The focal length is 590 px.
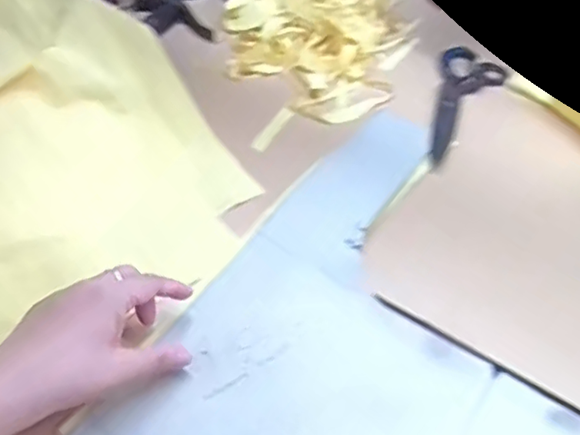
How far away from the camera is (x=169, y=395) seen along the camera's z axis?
41.9 cm

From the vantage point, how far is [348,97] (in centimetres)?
65.7

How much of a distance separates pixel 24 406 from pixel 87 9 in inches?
15.29

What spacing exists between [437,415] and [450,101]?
36.2 centimetres

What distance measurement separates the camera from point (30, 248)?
454mm

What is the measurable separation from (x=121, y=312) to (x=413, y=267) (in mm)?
250

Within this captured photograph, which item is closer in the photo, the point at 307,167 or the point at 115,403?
the point at 115,403

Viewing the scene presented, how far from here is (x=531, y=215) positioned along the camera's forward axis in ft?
1.854

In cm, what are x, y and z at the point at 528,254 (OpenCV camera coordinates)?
(21.9, 3.4, 53.9)

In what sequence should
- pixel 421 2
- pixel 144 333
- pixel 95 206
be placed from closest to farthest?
1. pixel 144 333
2. pixel 95 206
3. pixel 421 2

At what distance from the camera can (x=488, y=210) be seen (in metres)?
0.562

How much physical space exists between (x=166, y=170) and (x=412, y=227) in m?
0.231

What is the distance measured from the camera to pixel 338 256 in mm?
504

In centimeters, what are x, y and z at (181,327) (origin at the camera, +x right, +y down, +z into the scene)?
(-8.5, 8.6, 45.6)

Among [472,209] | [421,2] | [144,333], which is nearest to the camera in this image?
[144,333]

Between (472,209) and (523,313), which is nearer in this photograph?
(523,313)

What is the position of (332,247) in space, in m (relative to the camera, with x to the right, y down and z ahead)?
(0.037, 0.026, 0.508)

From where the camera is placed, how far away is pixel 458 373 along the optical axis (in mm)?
443

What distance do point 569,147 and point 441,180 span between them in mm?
160

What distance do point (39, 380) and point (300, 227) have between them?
0.247m

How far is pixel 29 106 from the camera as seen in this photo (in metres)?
0.500

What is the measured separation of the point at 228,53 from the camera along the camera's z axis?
26.78 inches
